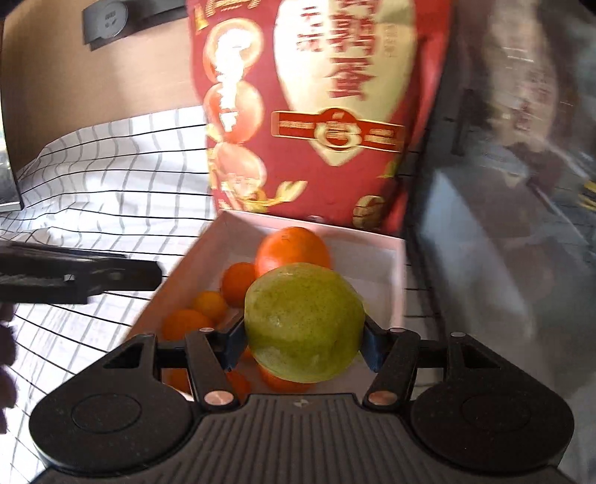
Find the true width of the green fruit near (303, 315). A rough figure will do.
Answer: It's about 5 cm across.
